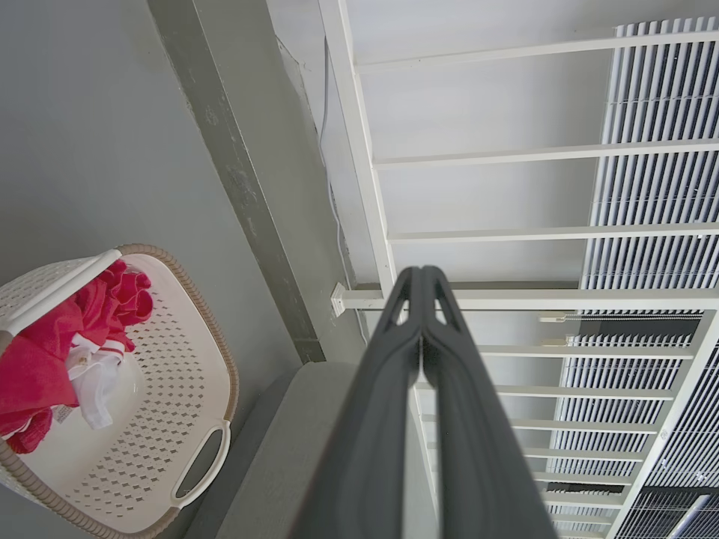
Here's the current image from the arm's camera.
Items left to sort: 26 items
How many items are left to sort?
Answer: There are 26 items left to sort.
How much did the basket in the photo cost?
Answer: Can't tell from the photo.
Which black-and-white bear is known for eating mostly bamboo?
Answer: The giant panda is known for eating mostly bamboo.
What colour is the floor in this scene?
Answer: Grey.
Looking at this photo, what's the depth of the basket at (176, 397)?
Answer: 55.1 cm or so.
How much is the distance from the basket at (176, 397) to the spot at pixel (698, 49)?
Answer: The distance is about 106.7 cm.
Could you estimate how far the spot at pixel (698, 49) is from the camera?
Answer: About 55.5 cm.
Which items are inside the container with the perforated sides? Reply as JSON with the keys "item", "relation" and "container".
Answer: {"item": "red and white fabric", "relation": "in", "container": "basket"}
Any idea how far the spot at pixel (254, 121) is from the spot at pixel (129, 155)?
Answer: About 23.7 cm.
